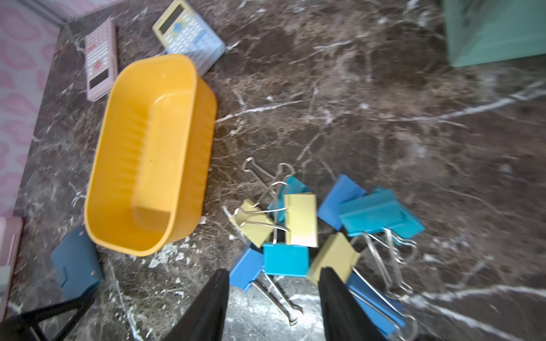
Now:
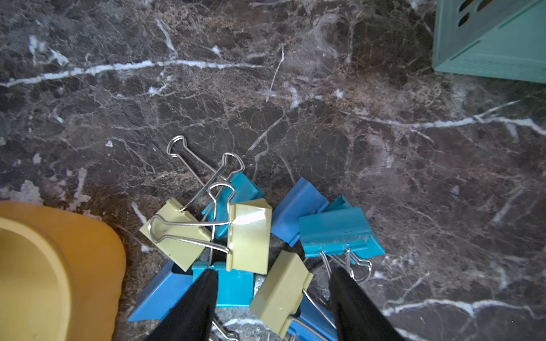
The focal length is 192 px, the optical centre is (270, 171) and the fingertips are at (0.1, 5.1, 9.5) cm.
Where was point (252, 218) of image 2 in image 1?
[301, 202]
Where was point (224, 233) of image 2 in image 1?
[283, 219]
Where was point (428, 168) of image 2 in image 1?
[466, 151]
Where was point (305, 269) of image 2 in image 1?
[351, 248]
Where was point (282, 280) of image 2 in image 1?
[329, 251]
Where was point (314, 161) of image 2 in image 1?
[349, 161]
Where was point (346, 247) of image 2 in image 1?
[384, 225]
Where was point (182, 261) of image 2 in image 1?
[256, 240]
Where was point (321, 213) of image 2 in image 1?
[357, 198]
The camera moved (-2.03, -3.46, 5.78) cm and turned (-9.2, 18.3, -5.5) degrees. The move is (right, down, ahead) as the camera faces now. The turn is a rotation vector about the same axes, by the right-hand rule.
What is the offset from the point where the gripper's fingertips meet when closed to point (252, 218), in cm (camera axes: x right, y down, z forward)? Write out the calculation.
In image 1: (301, 202)
Lens distortion: small
Corrected for the turn = (301, 202) rotated by (9.2, -18.3, 5.5) degrees = (237, 171)
Shift in y = 171 - 218 = -47 px
Pixels from centre = 171 - 171 = 0 px
Depth = (focal length × move down - pixels from centre × move ahead) / shift = (192 × (-3.46) - 0 × 5.78) / (-47) = (-664.32 - 0) / (-47) = -664.32 / (-47) = 14.1 cm
Right of the camera ≈ -1.4 cm
Down from the camera ≈ 3.2 cm
Offset = (right, down, depth) - fingertips = (-1.4, 3.2, 14.1) - (0.1, 5.1, 9.5) = (-1.5, -1.9, 4.6) cm
Between the fingers? no
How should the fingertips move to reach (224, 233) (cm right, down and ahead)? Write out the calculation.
In image 1: (283, 219)
Lens distortion: small
Corrected for the turn = (283, 219) rotated by (9.2, -18.3, 5.5) degrees = (218, 186)
Shift in y = 186 - 233 = -47 px
Pixels from centre = 186 - 171 = 15 px
Depth = (focal length × move down - pixels from centre × move ahead) / shift = (192 × (-3.46) - 15 × 5.78) / (-47) = (-664.32 - 86.7) / (-47) = -751.02 / (-47) = 16.0 cm
Right of the camera ≈ -3.9 cm
Down from the camera ≈ 4.9 cm
Offset = (right, down, depth) - fingertips = (-3.9, 4.9, 16.0) - (0.1, 5.1, 9.5) = (-4.0, -0.2, 6.5) cm
Between the fingers? no
